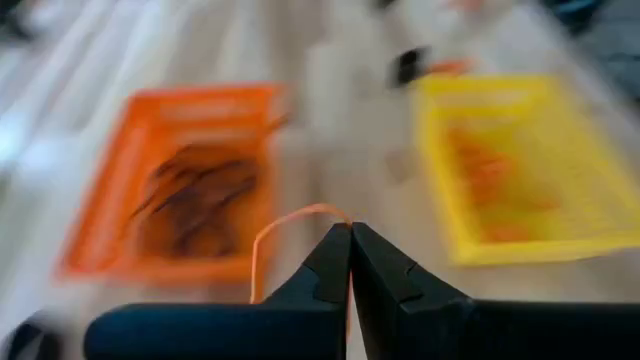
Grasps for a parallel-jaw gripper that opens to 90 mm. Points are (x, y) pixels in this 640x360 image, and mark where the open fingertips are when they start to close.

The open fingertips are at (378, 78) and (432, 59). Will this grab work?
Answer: Yes

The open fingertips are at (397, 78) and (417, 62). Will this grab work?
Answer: No

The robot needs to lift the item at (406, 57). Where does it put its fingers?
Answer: [[392, 61], [423, 79]]

